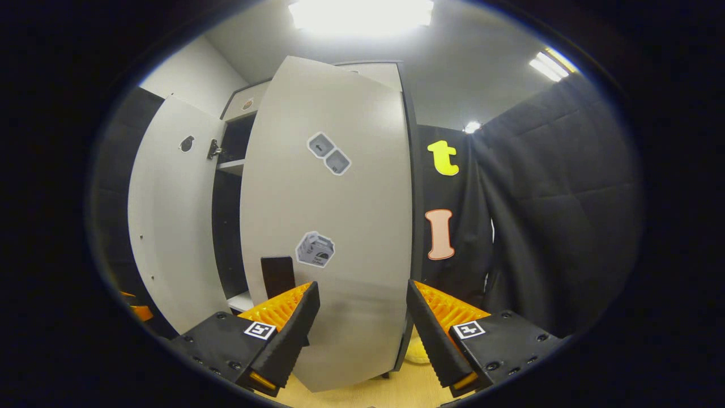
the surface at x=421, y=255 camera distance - 0.273m
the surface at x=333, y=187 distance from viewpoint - 0.254m
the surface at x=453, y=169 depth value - 0.977m
